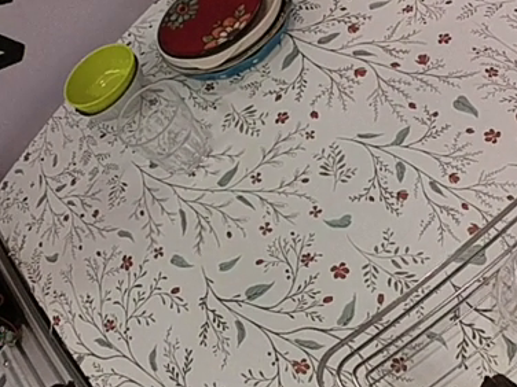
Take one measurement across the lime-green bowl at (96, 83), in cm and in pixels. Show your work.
Physical size: about 11.1 cm
Edges: (73, 106), (130, 49)
Size in the image = sqrt((130 - 73)^2 + (106 - 49)^2) = 81 px
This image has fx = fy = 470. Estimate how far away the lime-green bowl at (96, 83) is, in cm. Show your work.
Distance = focal length * physical size / size in the image = 470 * 11.1 / 81 = 64.4 cm
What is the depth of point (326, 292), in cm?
42.2
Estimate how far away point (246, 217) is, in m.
0.494
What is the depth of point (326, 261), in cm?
43.8
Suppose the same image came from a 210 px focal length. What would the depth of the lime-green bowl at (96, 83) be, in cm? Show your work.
Distance = focal length * physical size / size in the image = 210 * 11.1 / 81 = 28.8 cm
